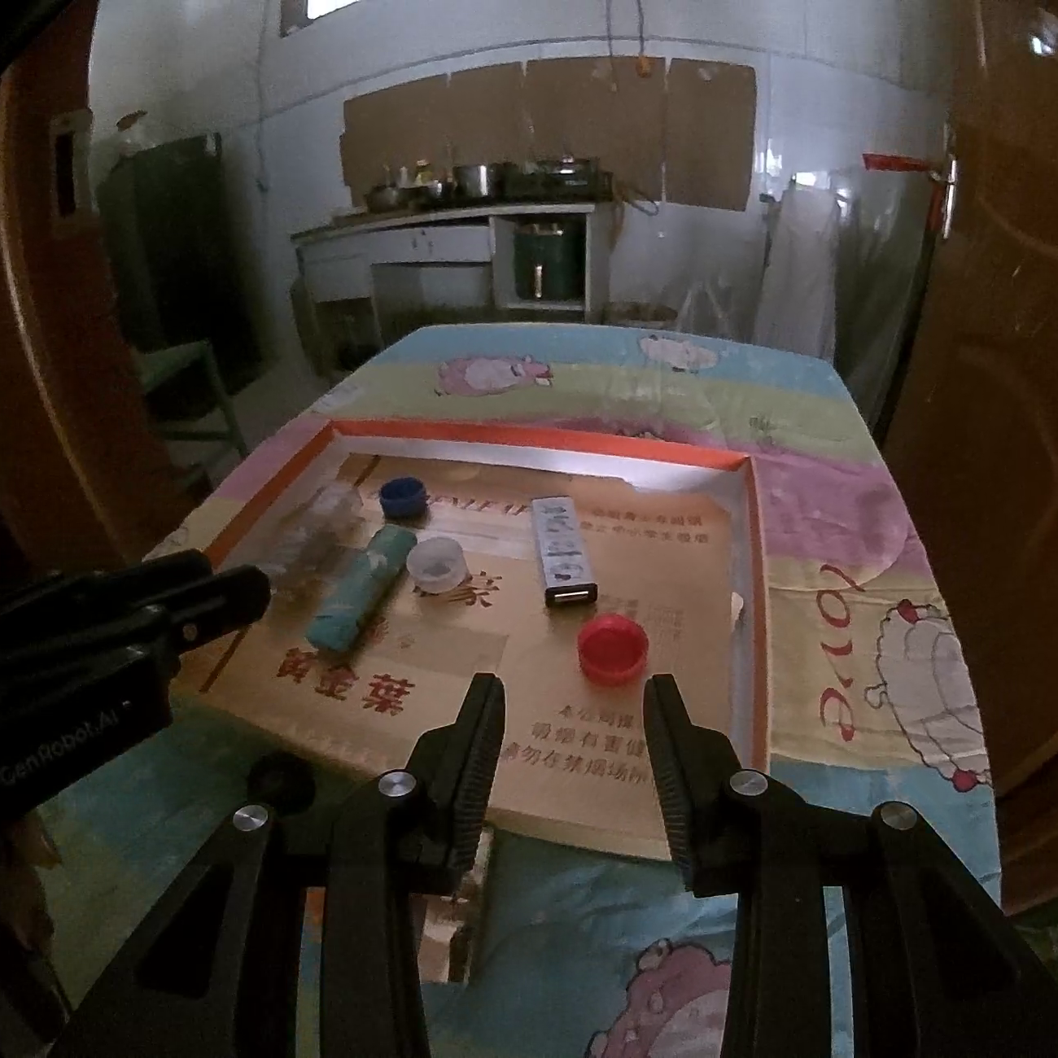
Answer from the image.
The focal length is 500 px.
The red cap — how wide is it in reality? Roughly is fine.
3 cm
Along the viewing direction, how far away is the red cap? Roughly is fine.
22 cm
